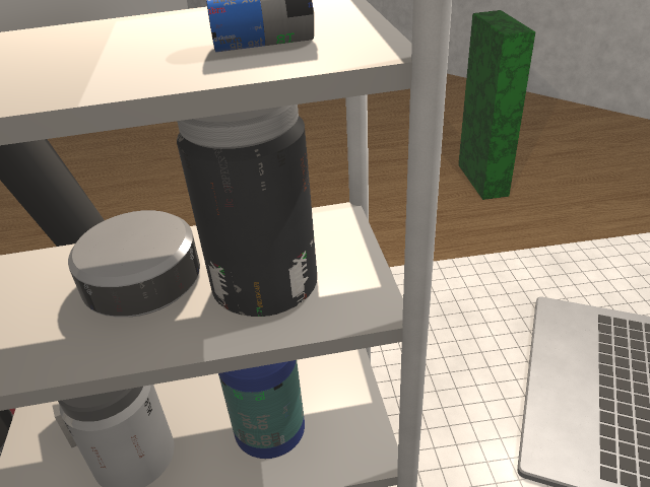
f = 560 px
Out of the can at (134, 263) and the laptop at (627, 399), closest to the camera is the can.
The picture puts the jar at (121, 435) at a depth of 0.40m.
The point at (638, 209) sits 2.32m from the camera.
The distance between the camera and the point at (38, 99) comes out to 0.24m.
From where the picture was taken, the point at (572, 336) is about 0.78m away.
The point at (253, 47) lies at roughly 0.28m from the camera.
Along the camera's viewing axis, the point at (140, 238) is 0.38m out.
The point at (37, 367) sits 0.34m from the camera.
